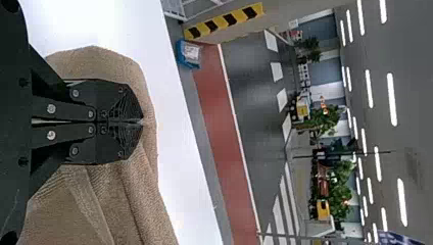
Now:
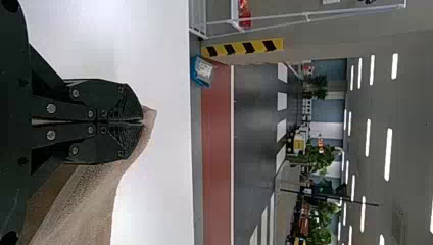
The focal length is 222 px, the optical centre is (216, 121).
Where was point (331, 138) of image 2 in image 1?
[333, 98]
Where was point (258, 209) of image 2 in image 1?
[275, 179]
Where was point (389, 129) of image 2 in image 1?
[389, 74]
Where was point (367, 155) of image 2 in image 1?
[371, 106]
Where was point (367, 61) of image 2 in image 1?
[354, 12]
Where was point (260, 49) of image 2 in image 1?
[242, 18]
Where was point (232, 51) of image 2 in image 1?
[214, 27]
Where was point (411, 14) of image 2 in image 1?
out of view
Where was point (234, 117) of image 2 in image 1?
[232, 95]
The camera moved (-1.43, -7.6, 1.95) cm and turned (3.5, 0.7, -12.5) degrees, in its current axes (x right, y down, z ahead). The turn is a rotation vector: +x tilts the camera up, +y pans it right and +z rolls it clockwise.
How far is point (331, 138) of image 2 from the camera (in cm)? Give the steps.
Same point in image 1: (333, 98)
Lens distortion: small
Without the rotation = (333, 98) rotated by (-3.5, -0.7, 12.5) degrees = (330, 137)
Shift in x = 330 - 331 = -1 px, too small to triangulate
Depth ~ 1237.5 cm
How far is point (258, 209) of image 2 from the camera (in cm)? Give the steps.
Same point in image 1: (275, 179)
Lens distortion: small
Without the rotation = (275, 179) rotated by (-3.5, -0.7, 12.5) degrees = (258, 205)
Shift in y = 205 - 209 = -4 px, too small to triangulate
Depth ~ 470.7 cm
